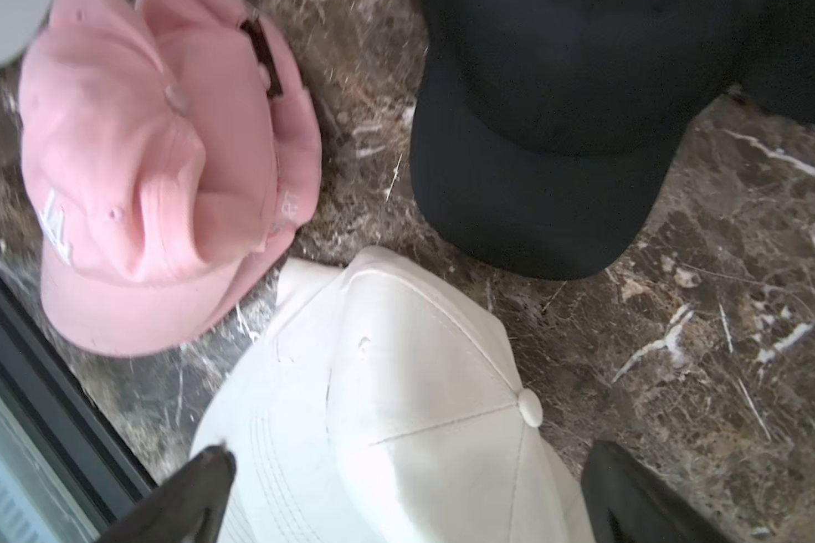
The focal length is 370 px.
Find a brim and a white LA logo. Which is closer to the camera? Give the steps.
Brim: at (547, 215), depth ≈ 24.7 cm
White LA logo: at (52, 219), depth ≈ 20.0 cm
Comparison: 20.0 < 24.7
Closer: white LA logo
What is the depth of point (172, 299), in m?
0.245
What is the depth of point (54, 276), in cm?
24.0
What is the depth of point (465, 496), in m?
0.131
